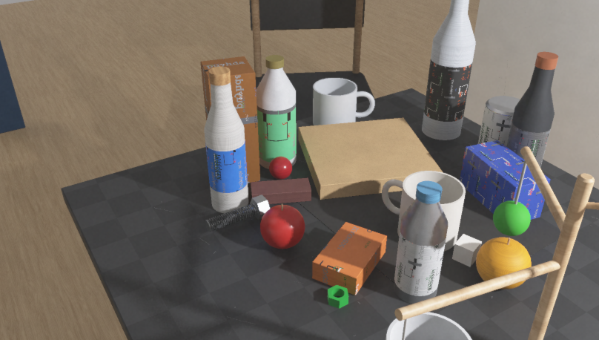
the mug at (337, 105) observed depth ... 43.8 inches
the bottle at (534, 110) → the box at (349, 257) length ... 14.9 inches
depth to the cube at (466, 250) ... 31.7 inches
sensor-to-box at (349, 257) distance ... 30.8 inches
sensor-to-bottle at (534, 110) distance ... 35.2 inches
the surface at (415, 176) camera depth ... 34.0 inches
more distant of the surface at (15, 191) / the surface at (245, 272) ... the surface at (15, 191)
